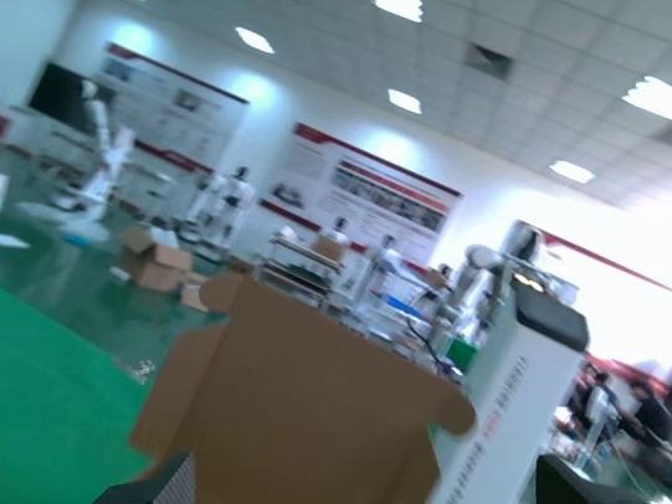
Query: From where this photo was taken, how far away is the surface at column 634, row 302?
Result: The camera is 5.93 meters from the surface at column 634, row 302.
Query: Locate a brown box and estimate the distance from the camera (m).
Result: column 309, row 427, 0.49 meters
